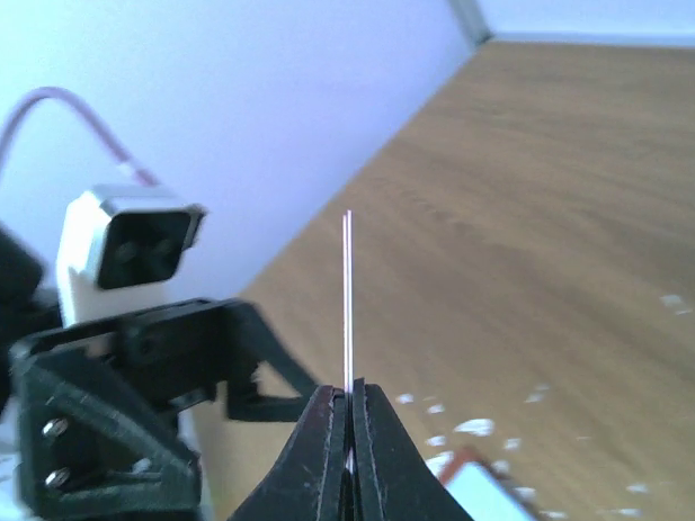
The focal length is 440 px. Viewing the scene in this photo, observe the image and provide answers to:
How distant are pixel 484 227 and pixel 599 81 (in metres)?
0.221

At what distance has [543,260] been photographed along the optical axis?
408 mm

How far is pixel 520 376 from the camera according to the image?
0.359 metres

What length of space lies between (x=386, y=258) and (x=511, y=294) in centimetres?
17.0

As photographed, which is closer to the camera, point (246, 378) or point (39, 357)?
point (39, 357)

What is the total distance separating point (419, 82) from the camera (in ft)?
2.353

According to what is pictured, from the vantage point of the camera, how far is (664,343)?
0.312 m

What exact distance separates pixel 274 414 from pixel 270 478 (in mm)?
177

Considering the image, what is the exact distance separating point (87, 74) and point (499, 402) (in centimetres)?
57.6

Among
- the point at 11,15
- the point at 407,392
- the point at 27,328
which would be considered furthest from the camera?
the point at 11,15

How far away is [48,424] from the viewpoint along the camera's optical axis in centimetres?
16.2

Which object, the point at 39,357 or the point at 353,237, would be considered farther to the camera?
the point at 353,237

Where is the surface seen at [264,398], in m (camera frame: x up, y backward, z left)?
(-0.076, -0.242, 0.046)

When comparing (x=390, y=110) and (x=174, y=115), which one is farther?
(x=390, y=110)

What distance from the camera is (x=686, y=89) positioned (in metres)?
0.422

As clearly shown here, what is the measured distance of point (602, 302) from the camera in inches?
13.95

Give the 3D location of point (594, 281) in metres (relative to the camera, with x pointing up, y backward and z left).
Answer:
(-0.018, -0.367, -0.207)

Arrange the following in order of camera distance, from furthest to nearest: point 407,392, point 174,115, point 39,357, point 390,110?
point 390,110 → point 174,115 → point 407,392 → point 39,357

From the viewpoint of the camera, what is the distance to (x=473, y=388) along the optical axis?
376 mm

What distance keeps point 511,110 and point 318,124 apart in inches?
11.01

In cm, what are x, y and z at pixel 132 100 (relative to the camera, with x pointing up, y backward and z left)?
(20.3, -55.4, 27.3)

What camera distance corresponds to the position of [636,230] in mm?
371

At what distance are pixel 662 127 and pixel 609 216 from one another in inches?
4.31
